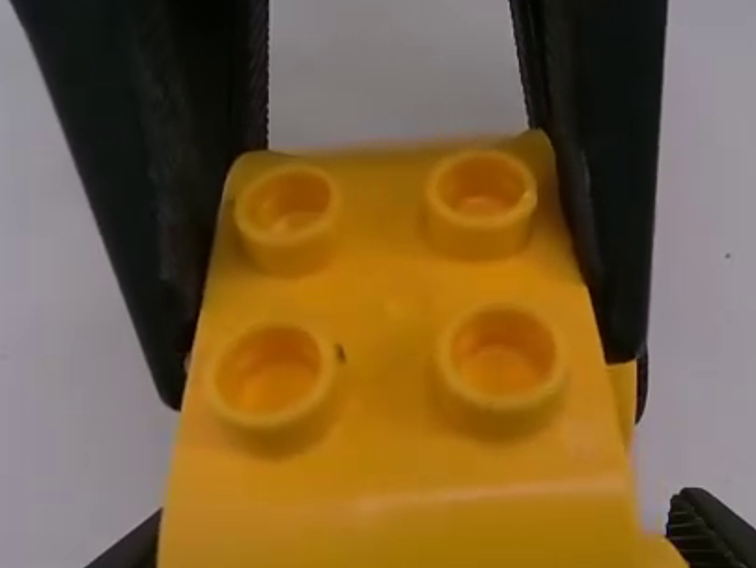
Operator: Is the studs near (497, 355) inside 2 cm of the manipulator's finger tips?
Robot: no
